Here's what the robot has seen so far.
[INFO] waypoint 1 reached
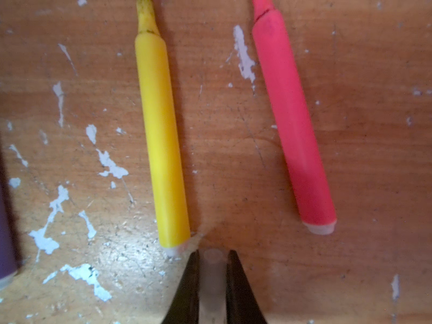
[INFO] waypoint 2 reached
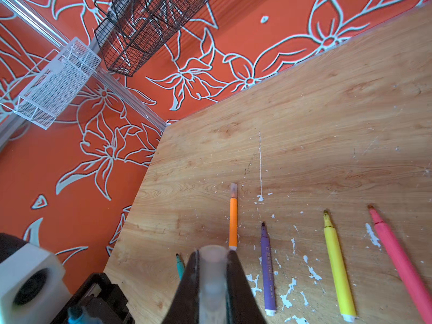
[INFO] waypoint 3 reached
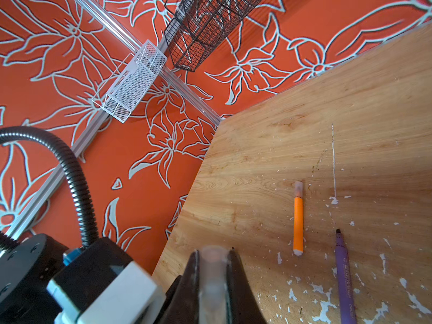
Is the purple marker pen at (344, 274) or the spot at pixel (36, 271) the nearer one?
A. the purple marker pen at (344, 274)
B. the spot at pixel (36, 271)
B. the spot at pixel (36, 271)

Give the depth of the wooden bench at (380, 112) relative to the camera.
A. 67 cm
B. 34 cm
B. 34 cm

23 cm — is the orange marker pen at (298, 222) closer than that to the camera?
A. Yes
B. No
B. No

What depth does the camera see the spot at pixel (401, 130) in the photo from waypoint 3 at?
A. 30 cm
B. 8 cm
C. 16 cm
A. 30 cm

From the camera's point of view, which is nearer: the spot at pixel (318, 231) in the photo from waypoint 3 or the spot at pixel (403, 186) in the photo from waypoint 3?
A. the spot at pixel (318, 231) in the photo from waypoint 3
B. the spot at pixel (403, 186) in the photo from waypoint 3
B. the spot at pixel (403, 186) in the photo from waypoint 3

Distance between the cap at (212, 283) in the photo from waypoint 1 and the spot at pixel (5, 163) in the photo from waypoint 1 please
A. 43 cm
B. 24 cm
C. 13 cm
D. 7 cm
C. 13 cm

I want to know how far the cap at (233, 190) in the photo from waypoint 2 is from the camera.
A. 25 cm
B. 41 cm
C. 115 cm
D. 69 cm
B. 41 cm

